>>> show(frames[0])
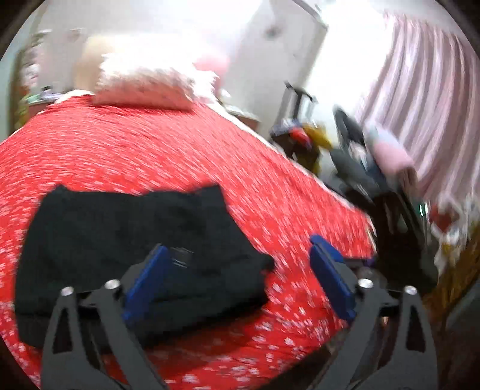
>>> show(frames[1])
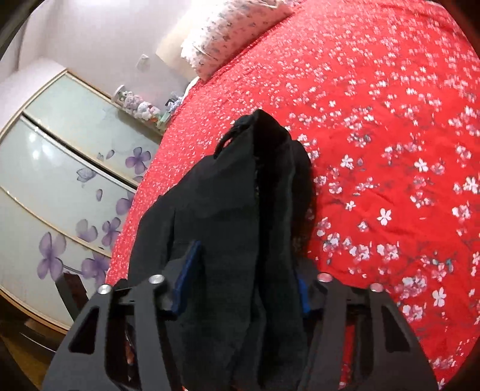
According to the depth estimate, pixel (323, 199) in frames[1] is 12.8 centimetres from the camera.
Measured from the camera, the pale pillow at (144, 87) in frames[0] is 84.5 centimetres away.
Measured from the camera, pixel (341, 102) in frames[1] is 15.9 centimetres away.
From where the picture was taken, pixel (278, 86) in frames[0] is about 206.8 centimetres away.
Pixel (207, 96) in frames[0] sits 149.6 centimetres from the camera.
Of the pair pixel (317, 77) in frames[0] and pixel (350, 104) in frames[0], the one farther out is pixel (317, 77) in frames[0].
